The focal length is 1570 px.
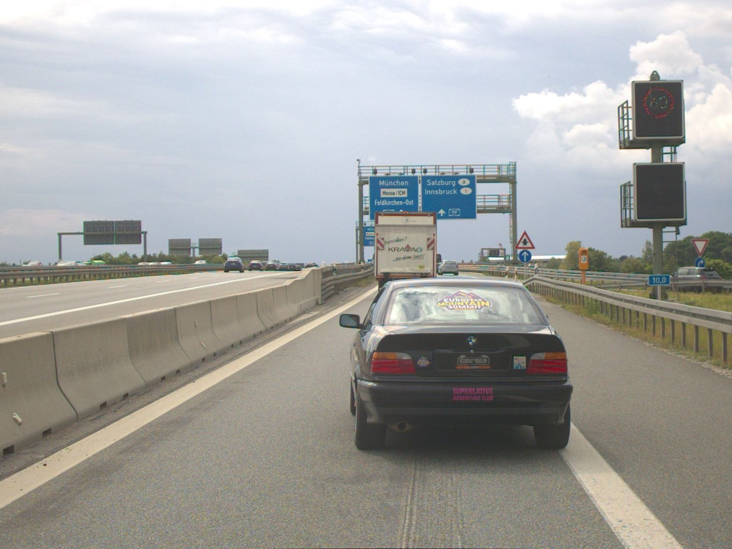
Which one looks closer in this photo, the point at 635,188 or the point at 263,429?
the point at 263,429

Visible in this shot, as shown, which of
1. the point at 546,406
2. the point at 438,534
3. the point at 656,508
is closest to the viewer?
the point at 438,534

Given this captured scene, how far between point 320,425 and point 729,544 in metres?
6.31

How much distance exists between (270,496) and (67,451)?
9.16 ft

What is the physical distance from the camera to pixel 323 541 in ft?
27.5

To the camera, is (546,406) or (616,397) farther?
(616,397)

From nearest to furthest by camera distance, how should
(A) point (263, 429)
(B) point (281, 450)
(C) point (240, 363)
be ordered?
(B) point (281, 450) < (A) point (263, 429) < (C) point (240, 363)

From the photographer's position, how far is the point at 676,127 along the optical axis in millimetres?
43098

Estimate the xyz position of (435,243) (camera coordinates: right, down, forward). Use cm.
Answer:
(243, -107, 5460)

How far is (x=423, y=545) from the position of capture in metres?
8.36

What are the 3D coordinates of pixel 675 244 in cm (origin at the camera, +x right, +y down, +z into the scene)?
(860, -84, 4355)

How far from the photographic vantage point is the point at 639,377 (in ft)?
66.4

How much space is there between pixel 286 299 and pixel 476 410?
24.3 meters

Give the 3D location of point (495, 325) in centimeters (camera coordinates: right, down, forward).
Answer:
(110, 43, 1336)

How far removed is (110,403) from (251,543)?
6987 mm

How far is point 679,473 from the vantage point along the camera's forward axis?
1114 cm

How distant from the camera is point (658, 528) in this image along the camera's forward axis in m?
8.84

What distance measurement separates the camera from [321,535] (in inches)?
340

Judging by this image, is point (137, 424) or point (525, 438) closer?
point (525, 438)

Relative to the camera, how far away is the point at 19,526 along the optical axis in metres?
8.88

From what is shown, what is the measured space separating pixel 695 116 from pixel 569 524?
35.0 m

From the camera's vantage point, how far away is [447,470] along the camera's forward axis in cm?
1129

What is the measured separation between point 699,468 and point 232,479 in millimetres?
3421
